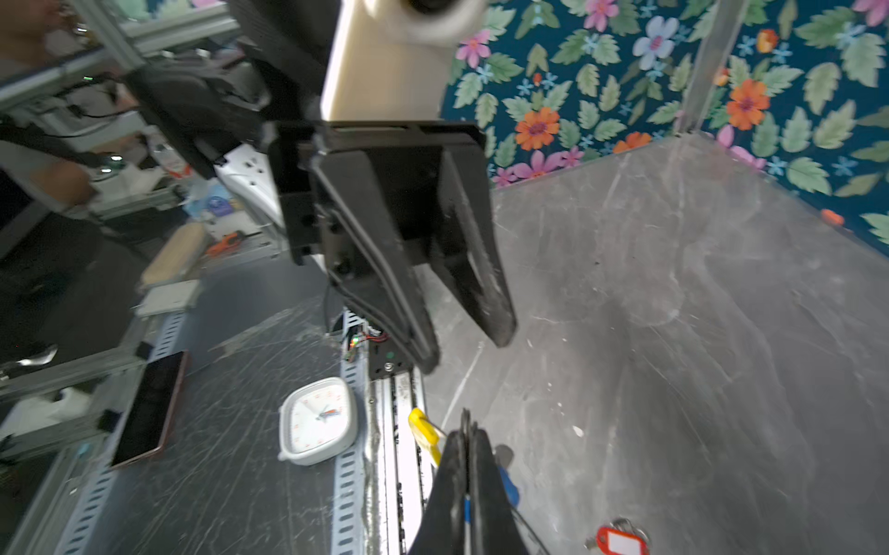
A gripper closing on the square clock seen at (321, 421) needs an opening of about 10.3cm.
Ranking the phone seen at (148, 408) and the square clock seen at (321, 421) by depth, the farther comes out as the phone.
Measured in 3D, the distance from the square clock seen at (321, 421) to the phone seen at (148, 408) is 32.7cm.
